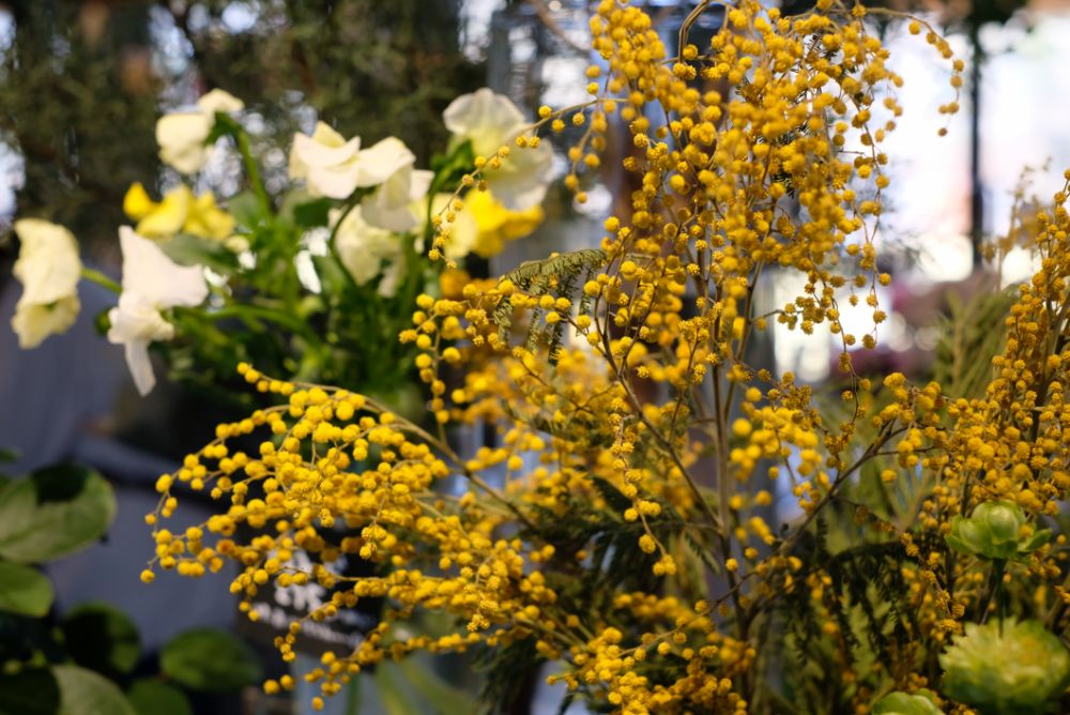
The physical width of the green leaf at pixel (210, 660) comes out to 35mm.
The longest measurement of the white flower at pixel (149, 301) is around 67mm.
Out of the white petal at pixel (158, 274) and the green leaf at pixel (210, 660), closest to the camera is the white petal.
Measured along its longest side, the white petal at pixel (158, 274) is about 45mm.
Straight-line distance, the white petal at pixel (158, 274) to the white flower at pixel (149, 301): 13mm.
